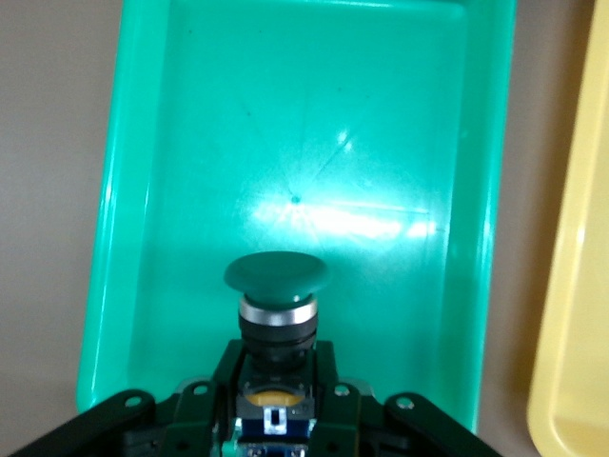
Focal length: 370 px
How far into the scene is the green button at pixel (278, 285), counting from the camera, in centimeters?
12.7 centimeters.
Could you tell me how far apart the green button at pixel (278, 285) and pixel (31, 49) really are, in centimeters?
28.3 centimeters.
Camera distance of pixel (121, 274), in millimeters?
248 millimeters.
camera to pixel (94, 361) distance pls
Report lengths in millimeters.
238 millimeters.
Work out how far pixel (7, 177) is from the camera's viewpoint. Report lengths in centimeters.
26.6 centimeters.
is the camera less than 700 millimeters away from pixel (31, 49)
Yes.
